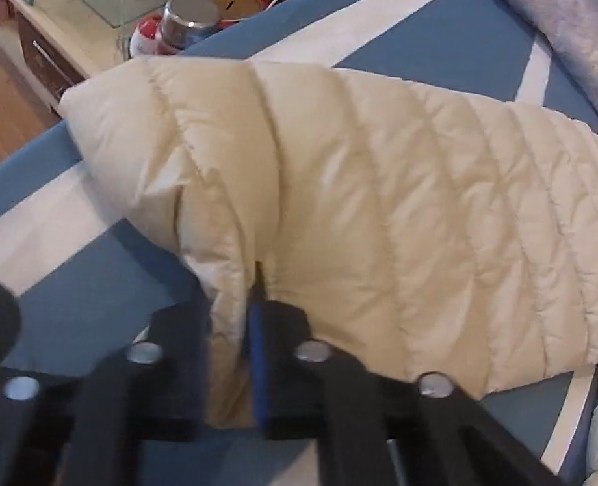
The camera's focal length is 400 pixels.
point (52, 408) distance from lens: 6.3 centimetres.
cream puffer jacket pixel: (394, 209)
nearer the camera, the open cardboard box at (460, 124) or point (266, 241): Not visible.
